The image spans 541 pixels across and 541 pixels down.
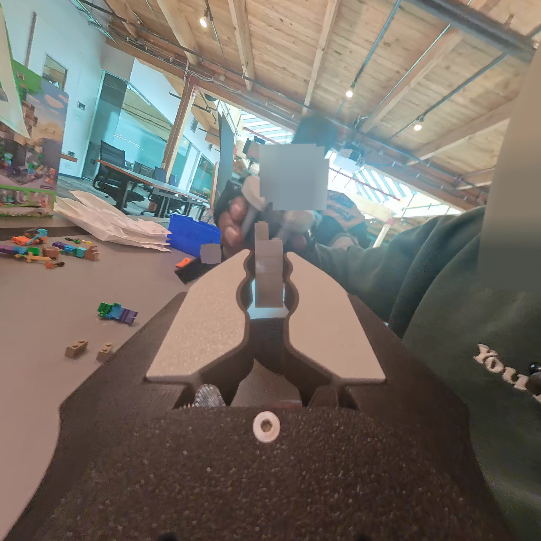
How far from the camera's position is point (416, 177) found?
477.3 cm

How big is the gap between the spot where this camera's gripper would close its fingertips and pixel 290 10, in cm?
428.9

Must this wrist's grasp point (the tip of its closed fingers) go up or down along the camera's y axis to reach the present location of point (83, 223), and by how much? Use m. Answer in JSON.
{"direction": "up", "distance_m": 0.096}

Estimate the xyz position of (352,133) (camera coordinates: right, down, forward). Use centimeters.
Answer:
(155.6, -258.6, 430.0)

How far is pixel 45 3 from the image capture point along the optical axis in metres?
3.57

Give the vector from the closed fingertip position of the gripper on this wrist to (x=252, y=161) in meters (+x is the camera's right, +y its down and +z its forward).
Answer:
(-0.244, -1.481, 2.963)

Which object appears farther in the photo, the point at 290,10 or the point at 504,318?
the point at 290,10

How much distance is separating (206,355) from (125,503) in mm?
33

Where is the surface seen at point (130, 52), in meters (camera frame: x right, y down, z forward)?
(-2.846, -4.415, 4.598)

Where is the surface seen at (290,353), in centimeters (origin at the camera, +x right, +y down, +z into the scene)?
(0.6, 2.6, 7.0)

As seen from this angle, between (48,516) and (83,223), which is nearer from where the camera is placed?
(48,516)

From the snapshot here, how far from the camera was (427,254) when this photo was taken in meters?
0.34

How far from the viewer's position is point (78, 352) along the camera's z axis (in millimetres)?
221

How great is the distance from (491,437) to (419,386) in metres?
0.18

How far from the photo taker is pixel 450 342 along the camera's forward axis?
238 mm

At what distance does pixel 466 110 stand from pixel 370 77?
1422 mm

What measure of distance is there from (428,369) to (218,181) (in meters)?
1.18

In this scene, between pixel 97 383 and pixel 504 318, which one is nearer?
pixel 97 383

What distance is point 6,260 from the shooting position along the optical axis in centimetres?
31.2

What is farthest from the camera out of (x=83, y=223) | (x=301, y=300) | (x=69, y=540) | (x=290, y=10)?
(x=290, y=10)

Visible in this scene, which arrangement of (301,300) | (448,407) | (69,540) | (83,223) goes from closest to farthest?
(69,540), (448,407), (301,300), (83,223)

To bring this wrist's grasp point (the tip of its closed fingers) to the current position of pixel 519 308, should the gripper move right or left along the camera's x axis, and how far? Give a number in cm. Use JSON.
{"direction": "right", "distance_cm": 22.2}

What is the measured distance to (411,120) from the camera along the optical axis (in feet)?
12.53

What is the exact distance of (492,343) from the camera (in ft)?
0.67

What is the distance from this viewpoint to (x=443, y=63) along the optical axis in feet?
8.89

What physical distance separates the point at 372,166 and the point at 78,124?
629.7 cm

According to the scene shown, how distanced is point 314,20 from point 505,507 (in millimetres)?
4307
